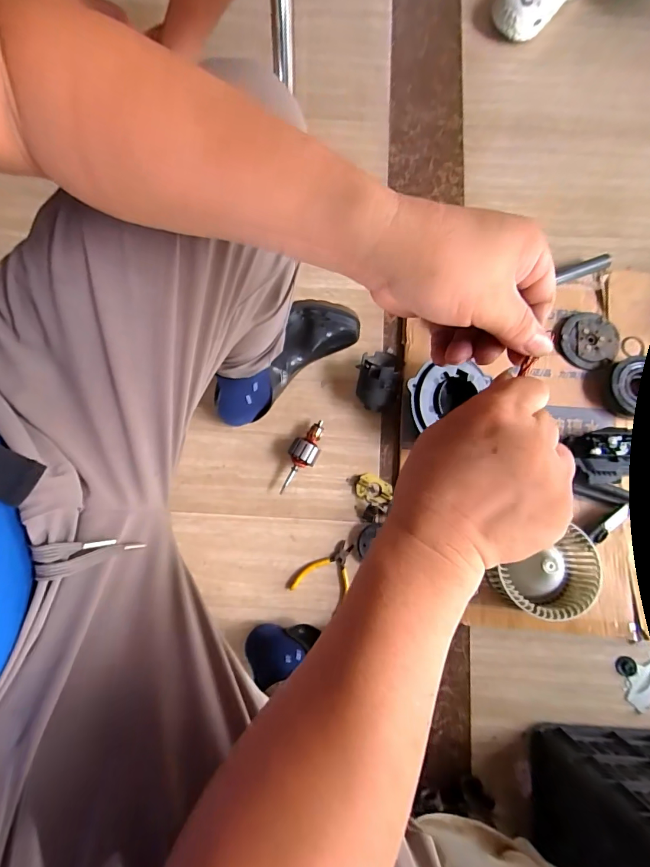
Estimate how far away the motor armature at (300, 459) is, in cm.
68.6
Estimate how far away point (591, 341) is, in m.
0.720
